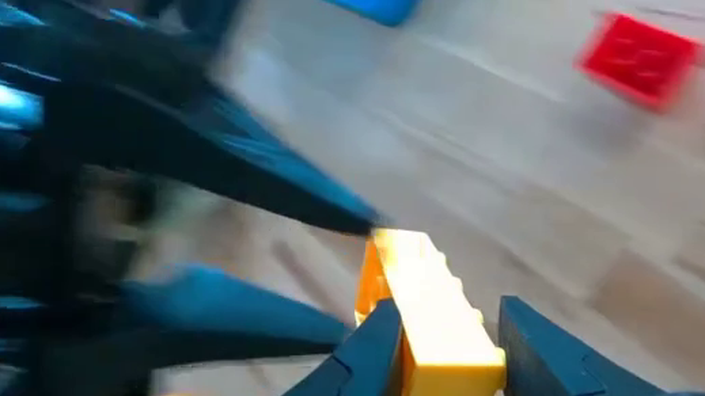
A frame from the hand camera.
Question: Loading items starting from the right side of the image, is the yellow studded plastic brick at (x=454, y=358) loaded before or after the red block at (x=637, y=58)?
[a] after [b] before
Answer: a

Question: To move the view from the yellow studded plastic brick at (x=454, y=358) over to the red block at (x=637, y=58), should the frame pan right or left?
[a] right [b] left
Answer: a

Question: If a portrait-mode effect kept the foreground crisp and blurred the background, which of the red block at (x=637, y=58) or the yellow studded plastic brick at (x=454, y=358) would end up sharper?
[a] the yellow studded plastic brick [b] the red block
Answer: a

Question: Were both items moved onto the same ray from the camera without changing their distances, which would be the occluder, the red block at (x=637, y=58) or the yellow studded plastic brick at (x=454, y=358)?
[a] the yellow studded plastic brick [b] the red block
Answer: a

